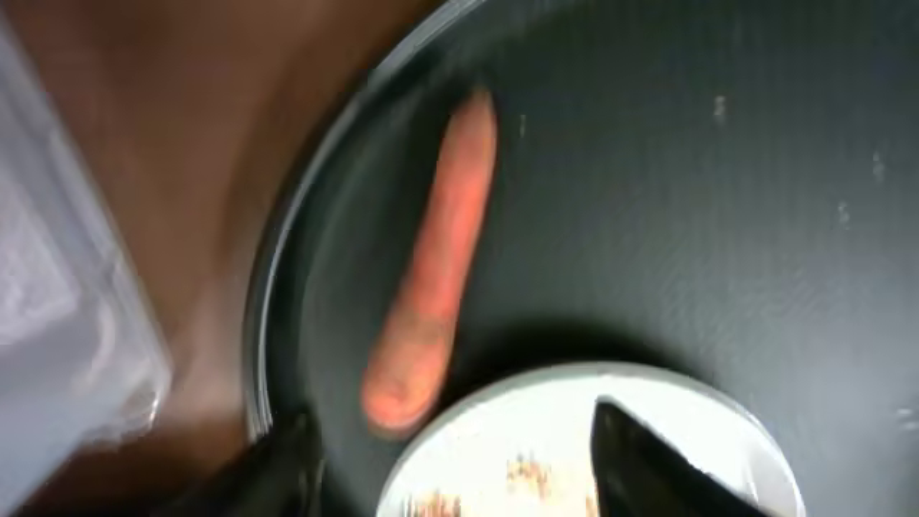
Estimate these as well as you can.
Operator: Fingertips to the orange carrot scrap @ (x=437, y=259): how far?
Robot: Approx. 8.3 centimetres.
